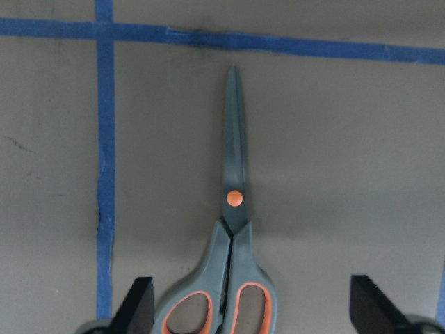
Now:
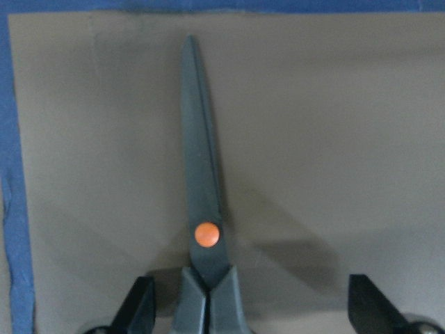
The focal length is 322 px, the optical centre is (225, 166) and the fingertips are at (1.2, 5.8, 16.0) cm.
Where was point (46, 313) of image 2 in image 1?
[120, 243]
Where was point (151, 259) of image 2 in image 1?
[194, 212]
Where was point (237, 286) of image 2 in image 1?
[251, 234]
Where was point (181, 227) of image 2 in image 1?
[217, 192]
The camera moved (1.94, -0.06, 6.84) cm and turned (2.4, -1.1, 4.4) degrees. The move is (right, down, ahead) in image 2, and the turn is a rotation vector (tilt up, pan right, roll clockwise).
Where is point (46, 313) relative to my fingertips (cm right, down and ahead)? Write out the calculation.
In image 1: (120, 243)
Lens distortion: small
Without the rotation = (120, 243) rotated by (-2.4, 1.1, -4.4) degrees = (132, 265)
Parallax in x = 132 − 46 = 86 px
Pixels from centre = 132 − 225 = -93 px
Depth = (focal length × move right − pixels from centre × move ahead) ÷ parallax = (322 × 1.94 − (-93) × 6.84) ÷ 86 = (624.68 − (-636.12)) ÷ 86 = 1260.8 ÷ 86 = 14.7 cm
Right of the camera = (x − centre x) × depth ÷ focal length = (46 − 225) × 14.7 ÷ 322 = -8.2 cm
Down from the camera = (y − centre y) × depth ÷ focal length = (313 − 166) × 14.7 ÷ 322 = 6.7 cm
From the fingertips = (right, down, depth) − fingertips = (-8.2, 6.7, 14.7) − (1.2, 5.8, 16.0) = (-9.4, 0.9, -1.3) cm
If I closed now, would that point be between the fingertips? no
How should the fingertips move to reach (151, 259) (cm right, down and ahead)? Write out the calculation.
In image 1: (194, 212)
Lens distortion: small
Without the rotation = (194, 212) rotated by (-2.4, 1.1, -4.4) degrees = (204, 228)
Parallax in x = 204 − 151 = 53 px
Pixels from centre = 204 − 225 = -21 px
Depth = (focal length × move right − pixels from centre × move ahead) ÷ parallax = (322 × 1.94 − (-21) × 6.84) ÷ 53 = (624.68 − (-143.64)) ÷ 53 = 768.32 ÷ 53 = 14.5 cm
Right of the camera = (x − centre x) × depth ÷ focal length = (151 − 225) × 14.5 ÷ 322 = -3.3 cm
Down from the camera = (y − centre y) × depth ÷ focal length = (259 − 166) × 14.5 ÷ 322 = 4.2 cm
From the fingertips = (right, down, depth) − fingertips = (-3.3, 4.2, 14.5) − (1.2, 5.8, 16.0) = (-4.5, -1.6, -1.5) cm
If I closed now, would that point be between the fingertips? no
